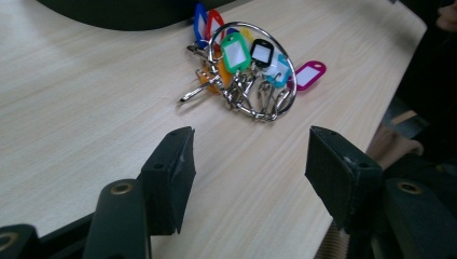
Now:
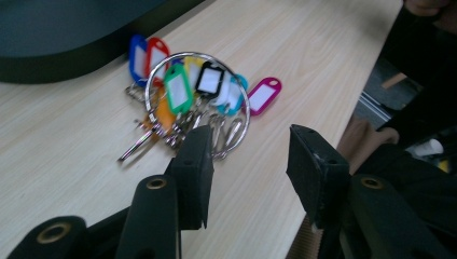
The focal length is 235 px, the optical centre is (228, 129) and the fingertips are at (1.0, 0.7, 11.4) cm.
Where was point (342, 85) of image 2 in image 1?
[377, 83]
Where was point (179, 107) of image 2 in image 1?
[237, 66]
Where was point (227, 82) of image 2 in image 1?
[276, 58]
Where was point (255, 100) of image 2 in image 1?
[301, 78]
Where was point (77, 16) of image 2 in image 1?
out of view
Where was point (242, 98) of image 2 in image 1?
[289, 73]
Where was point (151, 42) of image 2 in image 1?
[211, 14]
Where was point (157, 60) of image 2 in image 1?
[216, 29]
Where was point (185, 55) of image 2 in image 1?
[244, 26]
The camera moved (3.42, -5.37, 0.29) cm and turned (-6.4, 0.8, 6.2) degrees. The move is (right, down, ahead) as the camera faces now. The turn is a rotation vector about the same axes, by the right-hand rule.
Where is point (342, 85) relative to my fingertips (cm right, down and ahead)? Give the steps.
Match in image 1: (377, 83)
Lens distortion: small
With the camera's turn undone = (377, 83) rotated by (6.4, -0.8, -6.2) degrees = (370, 39)
Parallax in y = 39 - 85 = -46 px
Pixels from centre = 39 - 129 = -90 px
Depth = (focal length * move down - pixels from centre * move ahead) / parallax = (235 * (-5.37) - (-90) * 0.29) / (-46) = (-1261.95 - (-26.1)) / (-46) = -1235.85 / (-46) = 26.9 cm
Right of the camera = (x - centre x) * depth / focal length = (342 - 228) * 26.9 / 235 = 13.0 cm
Down from the camera = (y - centre y) * depth / focal length = (85 - 129) * 26.9 / 235 = -5.0 cm
Offset = (right, down, depth) - fingertips = (13.0, -5.0, 26.9) - (1.0, 0.7, 11.4) = (12.0, -5.7, 15.5) cm
Between the fingers? no
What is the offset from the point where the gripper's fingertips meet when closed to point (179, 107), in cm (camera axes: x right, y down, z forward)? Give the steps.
Match in image 1: (237, 66)
Lens distortion: small
With the camera's turn undone = (237, 66) rotated by (6.4, -0.8, -6.2) degrees = (225, 36)
Parallax in y = 36 - 107 = -71 px
Pixels from centre = 36 - 129 = -93 px
Depth = (focal length * move down - pixels from centre * move ahead) / parallax = (235 * (-5.37) - (-93) * 0.29) / (-71) = (-1261.95 - (-26.97)) / (-71) = -1234.98 / (-71) = 17.4 cm
Right of the camera = (x - centre x) * depth / focal length = (179 - 228) * 17.4 / 235 = -3.6 cm
Down from the camera = (y - centre y) * depth / focal length = (107 - 129) * 17.4 / 235 = -1.6 cm
Offset = (right, down, depth) - fingertips = (-3.6, -1.6, 17.4) - (1.0, 0.7, 11.4) = (-4.6, -2.3, 6.0) cm
Between the fingers? no
